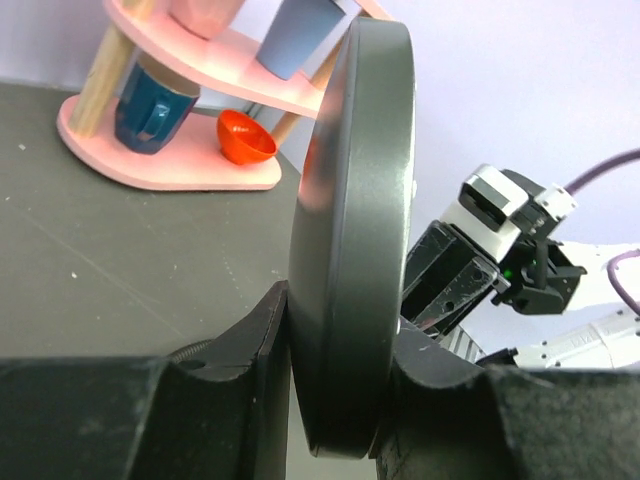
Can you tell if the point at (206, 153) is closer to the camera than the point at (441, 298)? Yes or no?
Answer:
No
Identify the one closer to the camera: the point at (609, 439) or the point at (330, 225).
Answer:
The point at (609, 439)
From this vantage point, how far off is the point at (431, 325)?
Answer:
Roughly 31.1 cm
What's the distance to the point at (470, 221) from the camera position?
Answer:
Roughly 31.0 cm
